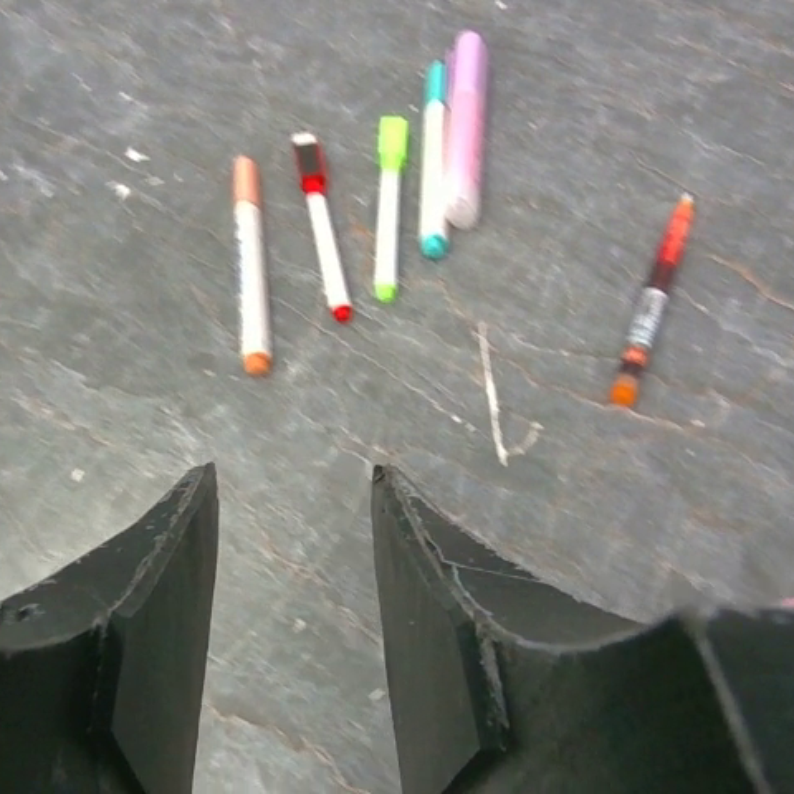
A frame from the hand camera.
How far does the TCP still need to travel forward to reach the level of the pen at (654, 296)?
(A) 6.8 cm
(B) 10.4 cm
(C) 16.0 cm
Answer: (C)
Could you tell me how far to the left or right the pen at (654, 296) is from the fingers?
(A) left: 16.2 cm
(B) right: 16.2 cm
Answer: (B)
